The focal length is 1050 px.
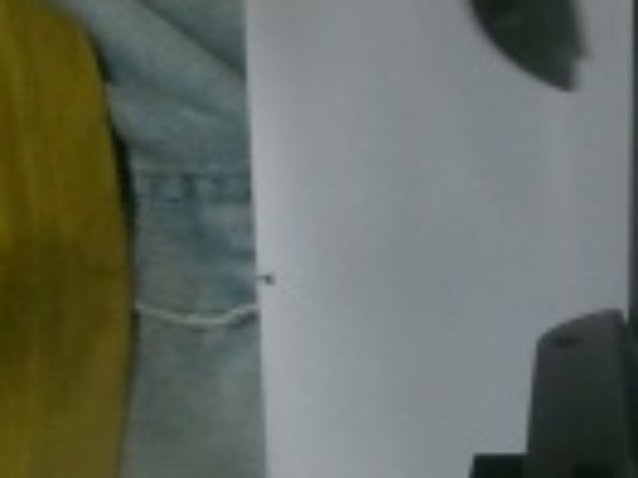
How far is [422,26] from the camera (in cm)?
19.3

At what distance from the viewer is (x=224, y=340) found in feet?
0.879

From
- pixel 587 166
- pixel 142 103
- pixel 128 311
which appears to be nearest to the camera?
pixel 587 166

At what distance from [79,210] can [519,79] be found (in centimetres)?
12.4

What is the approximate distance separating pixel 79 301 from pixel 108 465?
1.50 inches

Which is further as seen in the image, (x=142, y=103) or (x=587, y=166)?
(x=142, y=103)

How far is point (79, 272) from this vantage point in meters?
0.262

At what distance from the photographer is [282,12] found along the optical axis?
20.5 centimetres

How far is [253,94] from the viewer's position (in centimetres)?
20.5

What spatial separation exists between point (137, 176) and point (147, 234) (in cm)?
1.9

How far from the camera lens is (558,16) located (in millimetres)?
86

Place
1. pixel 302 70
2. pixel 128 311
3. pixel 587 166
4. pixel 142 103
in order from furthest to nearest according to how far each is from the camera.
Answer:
1. pixel 142 103
2. pixel 128 311
3. pixel 302 70
4. pixel 587 166

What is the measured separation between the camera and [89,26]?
0.301 meters

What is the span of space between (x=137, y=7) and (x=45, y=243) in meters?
0.075

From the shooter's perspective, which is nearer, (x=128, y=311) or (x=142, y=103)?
(x=128, y=311)

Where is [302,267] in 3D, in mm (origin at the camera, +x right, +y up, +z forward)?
(-2, -5, 196)

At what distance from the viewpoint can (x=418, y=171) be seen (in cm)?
19.0

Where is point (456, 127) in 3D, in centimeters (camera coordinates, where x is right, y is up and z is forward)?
(2.5, 2.0, 18.8)

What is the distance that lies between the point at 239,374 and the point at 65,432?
40 mm

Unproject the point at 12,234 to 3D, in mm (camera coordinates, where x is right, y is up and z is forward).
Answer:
(-65, 0, 259)

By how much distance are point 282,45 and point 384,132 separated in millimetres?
26

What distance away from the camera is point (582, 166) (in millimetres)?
177
